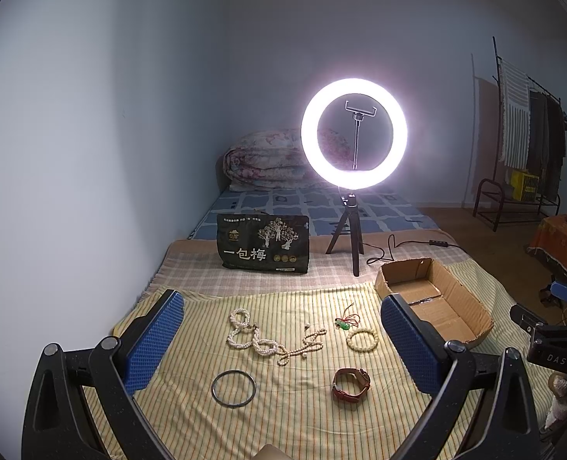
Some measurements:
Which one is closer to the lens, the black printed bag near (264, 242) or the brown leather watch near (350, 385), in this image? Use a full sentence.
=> Between the black printed bag near (264, 242) and the brown leather watch near (350, 385), the one that comes first in depth is the brown leather watch.
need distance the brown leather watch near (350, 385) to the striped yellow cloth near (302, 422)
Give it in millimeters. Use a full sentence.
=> distance from the brown leather watch near (350, 385) to the striped yellow cloth near (302, 422) is roughly 100 mm
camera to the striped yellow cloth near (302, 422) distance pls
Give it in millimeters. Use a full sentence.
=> From the lens, the striped yellow cloth near (302, 422) is about 263 mm away.
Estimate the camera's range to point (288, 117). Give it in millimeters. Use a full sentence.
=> Measured from the camera, point (288, 117) is 1616 mm away.
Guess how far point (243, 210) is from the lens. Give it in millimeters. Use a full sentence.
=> Point (243, 210) lies at roughly 1072 mm from the camera.
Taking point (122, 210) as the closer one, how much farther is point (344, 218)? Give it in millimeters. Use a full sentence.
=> Point (344, 218) is farther from the camera than point (122, 210) by 153 mm.
